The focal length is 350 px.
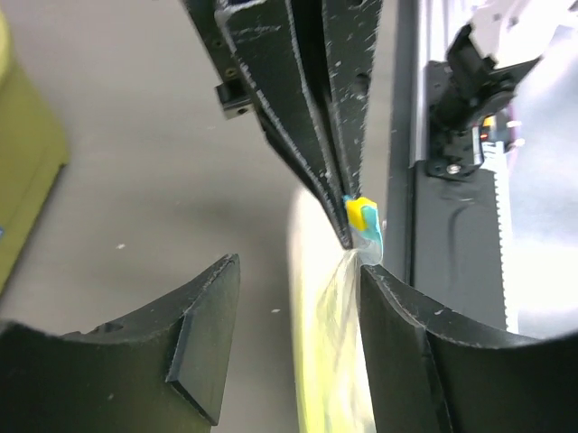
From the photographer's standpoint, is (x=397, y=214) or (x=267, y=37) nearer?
(x=267, y=37)

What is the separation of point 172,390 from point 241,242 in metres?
0.339

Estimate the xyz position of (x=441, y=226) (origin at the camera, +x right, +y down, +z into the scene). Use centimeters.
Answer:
(18.7, 1.2, 44.5)

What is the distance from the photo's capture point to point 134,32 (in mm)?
488

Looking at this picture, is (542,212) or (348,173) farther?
(542,212)

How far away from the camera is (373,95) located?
0.509m

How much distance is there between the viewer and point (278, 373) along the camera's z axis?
1.210 ft

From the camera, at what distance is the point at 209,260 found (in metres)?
0.398

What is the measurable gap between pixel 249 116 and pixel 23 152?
25.1cm

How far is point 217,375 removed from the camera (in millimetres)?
111

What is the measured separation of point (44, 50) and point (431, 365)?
0.585m

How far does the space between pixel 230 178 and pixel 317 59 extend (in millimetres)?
324

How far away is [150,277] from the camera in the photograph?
0.383m

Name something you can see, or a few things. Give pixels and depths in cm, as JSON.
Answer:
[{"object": "slider", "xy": [361, 216], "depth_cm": 14.2}]

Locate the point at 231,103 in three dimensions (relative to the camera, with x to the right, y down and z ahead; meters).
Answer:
(-0.032, -0.059, 0.183)

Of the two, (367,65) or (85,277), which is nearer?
(367,65)

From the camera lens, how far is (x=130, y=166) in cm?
42.2

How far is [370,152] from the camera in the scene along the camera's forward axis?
0.476m
